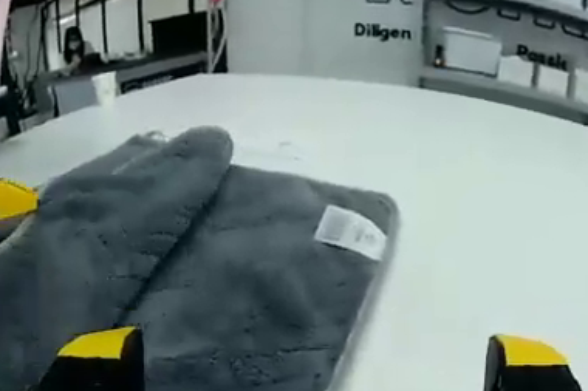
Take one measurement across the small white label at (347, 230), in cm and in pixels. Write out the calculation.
Physical size ≈ 4.9 cm
Edge pixels: (321, 221), (383, 243)
Size in the image = √((383 - 321)² + (243 - 221)²) = 66 px
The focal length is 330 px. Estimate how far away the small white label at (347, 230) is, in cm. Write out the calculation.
Depth = focal length · physical size / size in the image = 330 · 4.9 / 66 = 24.5 cm
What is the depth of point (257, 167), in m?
0.362
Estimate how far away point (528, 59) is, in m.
1.906
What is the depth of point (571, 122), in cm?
66.7
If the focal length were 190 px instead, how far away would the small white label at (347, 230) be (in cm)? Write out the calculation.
Depth = focal length · physical size / size in the image = 190 · 4.9 / 66 = 14.1 cm
